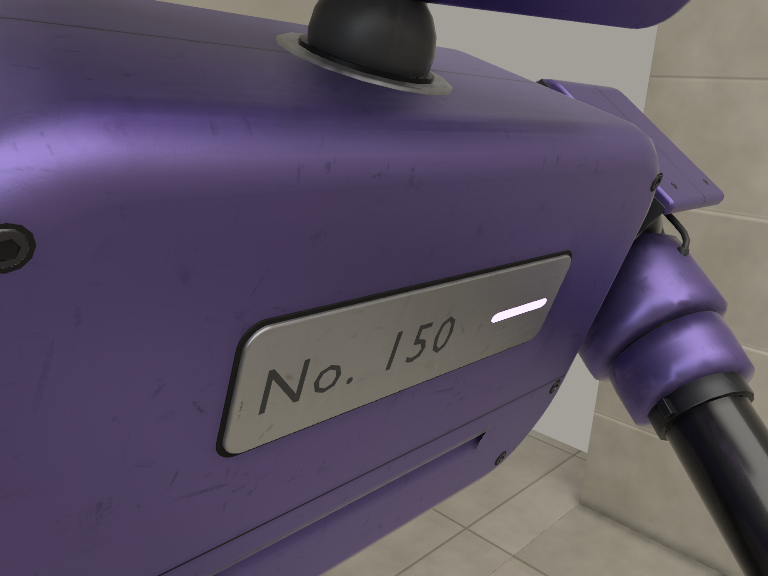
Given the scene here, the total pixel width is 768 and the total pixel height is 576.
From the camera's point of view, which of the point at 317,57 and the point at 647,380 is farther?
the point at 647,380

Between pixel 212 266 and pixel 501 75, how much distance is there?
1.077 feet

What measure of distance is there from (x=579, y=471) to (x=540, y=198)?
1.939 metres

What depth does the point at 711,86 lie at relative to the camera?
1.530 m

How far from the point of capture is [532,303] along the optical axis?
0.433m

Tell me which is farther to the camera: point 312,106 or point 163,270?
point 312,106

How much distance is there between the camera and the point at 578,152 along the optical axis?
1.257 feet

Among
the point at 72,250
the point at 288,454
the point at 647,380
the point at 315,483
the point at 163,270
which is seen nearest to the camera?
the point at 72,250

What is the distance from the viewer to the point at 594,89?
0.636 meters

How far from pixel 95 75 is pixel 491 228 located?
20.8cm

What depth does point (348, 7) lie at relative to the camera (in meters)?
0.332

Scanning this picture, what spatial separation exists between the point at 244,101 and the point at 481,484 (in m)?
1.929

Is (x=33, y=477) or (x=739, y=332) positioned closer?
(x=33, y=477)

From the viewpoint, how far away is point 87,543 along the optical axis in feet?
0.858

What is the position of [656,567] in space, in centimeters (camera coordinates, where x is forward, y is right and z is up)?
(169.3, 69.6, -71.4)

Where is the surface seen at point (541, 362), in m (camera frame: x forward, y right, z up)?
(0.516, 0.123, -0.058)

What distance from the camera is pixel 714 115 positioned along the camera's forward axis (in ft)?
5.036

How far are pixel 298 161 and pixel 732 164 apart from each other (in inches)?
61.08

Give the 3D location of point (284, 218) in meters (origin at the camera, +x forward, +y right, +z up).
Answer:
(0.243, -0.037, 0.026)

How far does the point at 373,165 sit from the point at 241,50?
0.320ft

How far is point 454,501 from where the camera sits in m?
1.918

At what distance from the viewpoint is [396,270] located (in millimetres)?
311

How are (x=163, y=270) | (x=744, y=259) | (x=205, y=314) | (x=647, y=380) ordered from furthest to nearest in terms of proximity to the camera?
1. (x=744, y=259)
2. (x=647, y=380)
3. (x=205, y=314)
4. (x=163, y=270)
